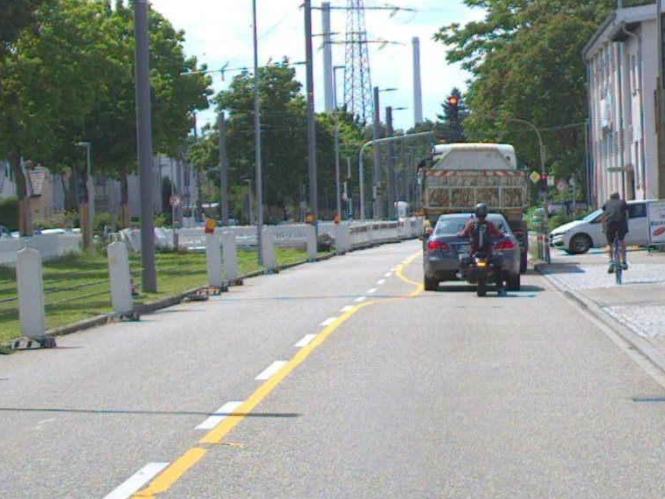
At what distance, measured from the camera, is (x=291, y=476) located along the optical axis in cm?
1674

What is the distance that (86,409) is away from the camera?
2326cm

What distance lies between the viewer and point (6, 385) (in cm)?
2799

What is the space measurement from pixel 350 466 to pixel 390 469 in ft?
0.95

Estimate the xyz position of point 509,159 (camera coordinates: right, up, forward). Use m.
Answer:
(4.44, 2.26, 75.53)

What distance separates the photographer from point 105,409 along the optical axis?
23.2 m

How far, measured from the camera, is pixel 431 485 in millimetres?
16194

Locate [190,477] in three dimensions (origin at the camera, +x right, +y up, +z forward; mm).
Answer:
(-805, -1287, 17078)

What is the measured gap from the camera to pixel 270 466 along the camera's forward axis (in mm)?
17462

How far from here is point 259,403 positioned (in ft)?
76.0

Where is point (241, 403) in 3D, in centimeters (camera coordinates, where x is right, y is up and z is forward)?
(-71, -119, 2344)

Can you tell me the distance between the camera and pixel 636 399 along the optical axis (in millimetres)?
23488

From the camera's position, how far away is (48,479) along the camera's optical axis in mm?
17038
